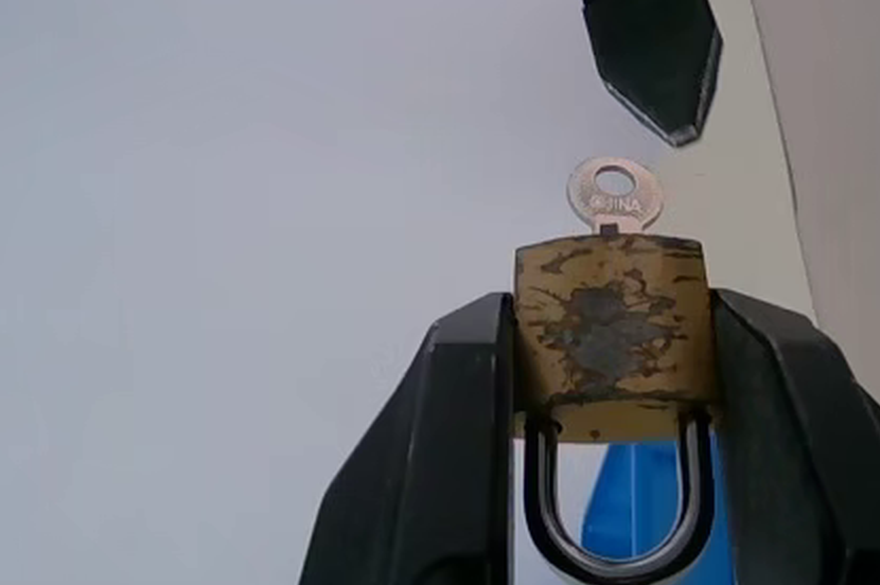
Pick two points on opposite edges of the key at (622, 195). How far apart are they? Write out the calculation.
Actual span ≈ 1.3 cm
Edges: (569, 195), (662, 195)
Span in pixels = 662 − 569 = 93 px
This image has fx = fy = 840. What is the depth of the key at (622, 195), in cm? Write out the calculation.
Depth = focal length × actual span ÷ span in pixels = 840 × 1.3 ÷ 93 = 11.7 cm
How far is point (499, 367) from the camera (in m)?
0.081
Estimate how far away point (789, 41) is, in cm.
50.7
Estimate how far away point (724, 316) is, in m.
0.095
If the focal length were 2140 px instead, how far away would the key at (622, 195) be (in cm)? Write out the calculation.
Depth = focal length × actual span ÷ span in pixels = 2140 × 1.3 ÷ 93 = 29.9 cm
